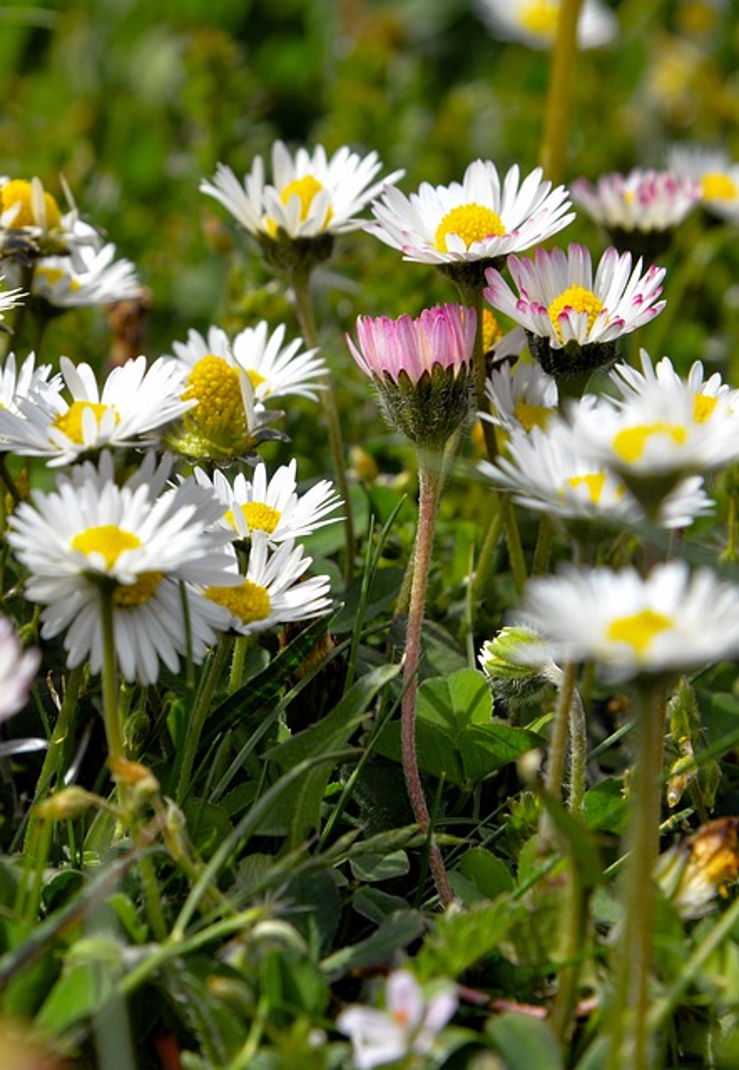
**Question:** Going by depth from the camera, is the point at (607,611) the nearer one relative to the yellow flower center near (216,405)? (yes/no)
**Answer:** yes

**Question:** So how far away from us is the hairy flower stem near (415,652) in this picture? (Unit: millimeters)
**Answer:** Estimated at 253 mm.

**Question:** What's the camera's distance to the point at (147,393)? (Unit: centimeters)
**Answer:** About 25.6 cm.

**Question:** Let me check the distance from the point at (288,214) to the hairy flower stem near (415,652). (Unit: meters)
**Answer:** 0.072 m or so.

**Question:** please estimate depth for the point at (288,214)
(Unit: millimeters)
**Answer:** I'd say 299 mm.

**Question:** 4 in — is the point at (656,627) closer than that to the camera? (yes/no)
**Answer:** no

